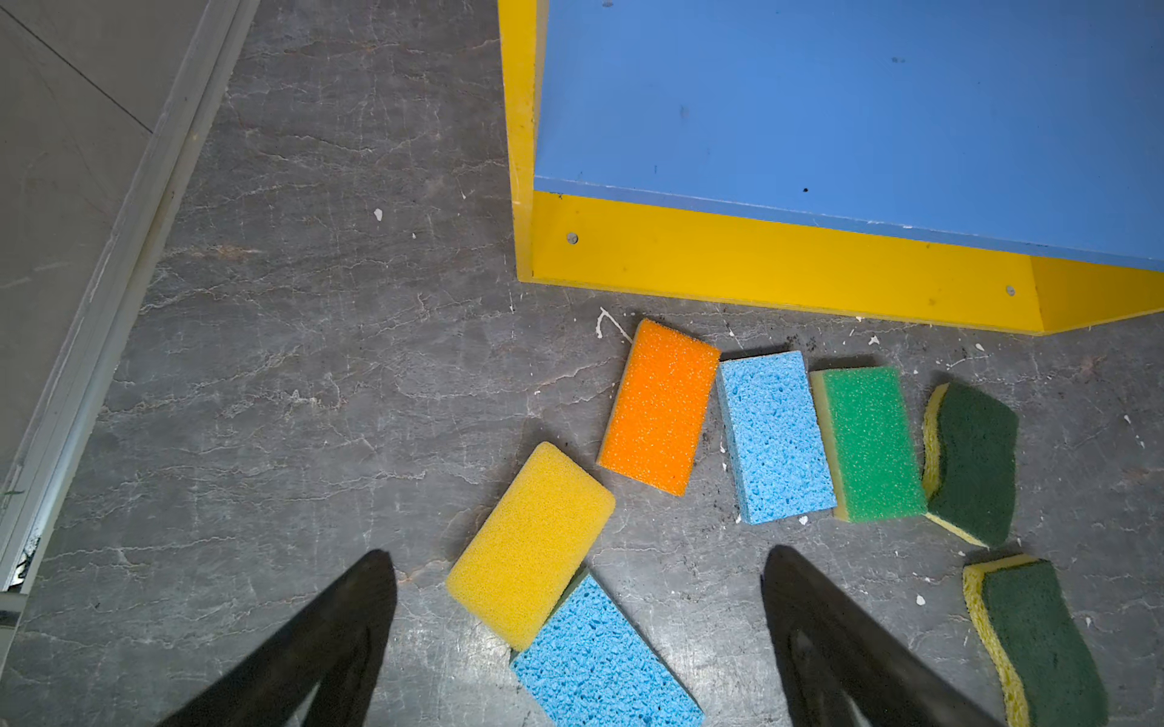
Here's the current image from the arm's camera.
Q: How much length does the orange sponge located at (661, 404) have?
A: 0.113 m
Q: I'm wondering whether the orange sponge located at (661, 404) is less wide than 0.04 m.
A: No
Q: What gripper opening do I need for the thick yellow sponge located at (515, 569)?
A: 0.069 m
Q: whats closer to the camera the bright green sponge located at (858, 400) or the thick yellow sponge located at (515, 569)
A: The thick yellow sponge
